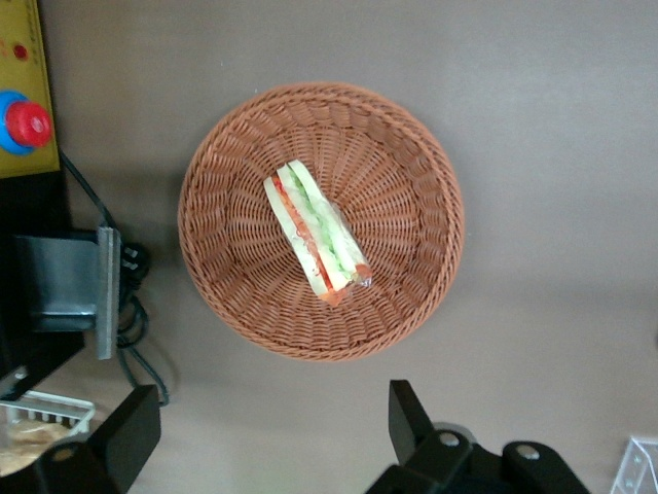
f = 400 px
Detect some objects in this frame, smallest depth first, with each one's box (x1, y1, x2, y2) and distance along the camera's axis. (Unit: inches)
1. wrapped sandwich: [264, 161, 372, 307], 14.1 in
2. brown wicker basket: [179, 82, 464, 361], 17.0 in
3. metal bracket: [14, 226, 121, 359], 17.3 in
4. packaged bread: [0, 419, 70, 477], 21.1 in
5. white plastic basket: [0, 391, 96, 436], 21.5 in

